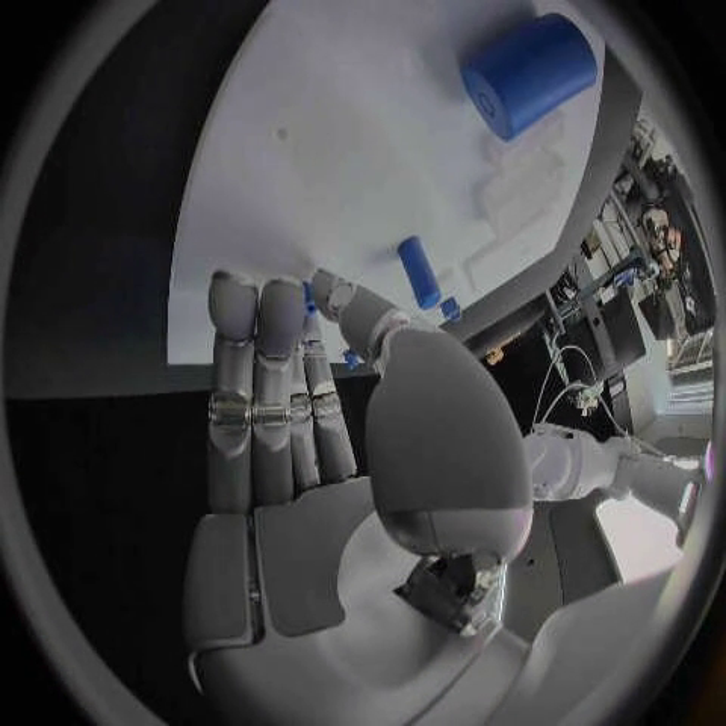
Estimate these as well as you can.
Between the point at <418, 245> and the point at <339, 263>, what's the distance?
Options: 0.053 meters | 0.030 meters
0.053 meters
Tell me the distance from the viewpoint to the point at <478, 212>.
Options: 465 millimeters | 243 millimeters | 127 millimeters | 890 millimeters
127 millimeters
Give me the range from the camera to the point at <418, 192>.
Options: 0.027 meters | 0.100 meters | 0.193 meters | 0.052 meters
0.100 meters
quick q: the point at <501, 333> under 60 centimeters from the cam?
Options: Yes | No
No
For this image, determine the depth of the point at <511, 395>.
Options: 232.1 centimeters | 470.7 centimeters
232.1 centimeters
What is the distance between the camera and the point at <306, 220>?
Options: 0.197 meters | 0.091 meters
0.091 meters
